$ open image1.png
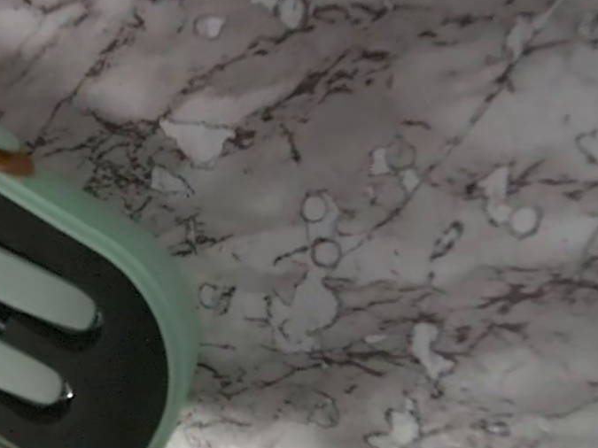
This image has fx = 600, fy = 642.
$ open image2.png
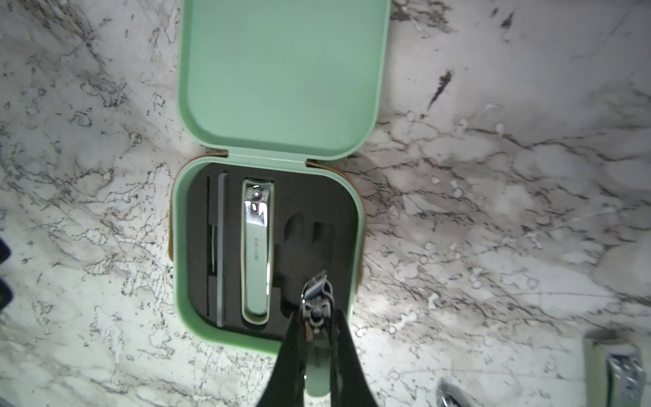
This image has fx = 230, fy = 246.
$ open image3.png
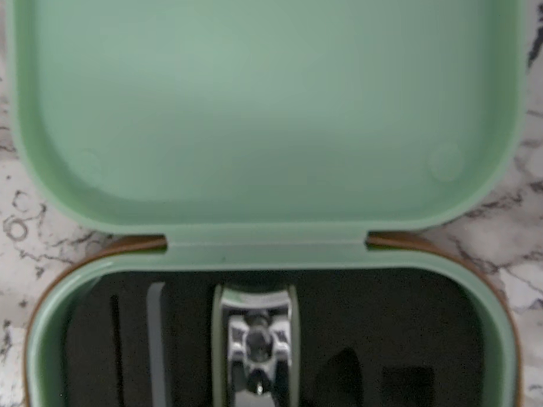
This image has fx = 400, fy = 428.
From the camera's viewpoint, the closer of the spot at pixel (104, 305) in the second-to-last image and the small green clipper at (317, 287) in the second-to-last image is the small green clipper at (317, 287) in the second-to-last image.
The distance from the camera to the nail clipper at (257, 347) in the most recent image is 89 mm.
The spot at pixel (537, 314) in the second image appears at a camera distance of 131 mm.
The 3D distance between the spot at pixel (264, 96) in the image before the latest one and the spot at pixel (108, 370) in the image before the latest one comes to 226 mm.
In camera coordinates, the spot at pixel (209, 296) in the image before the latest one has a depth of 141 mm.
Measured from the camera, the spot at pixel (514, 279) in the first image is 117 mm away.
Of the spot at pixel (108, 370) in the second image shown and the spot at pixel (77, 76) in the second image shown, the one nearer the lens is the spot at pixel (77, 76) in the second image shown.
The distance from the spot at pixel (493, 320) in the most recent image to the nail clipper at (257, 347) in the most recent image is 54 mm.
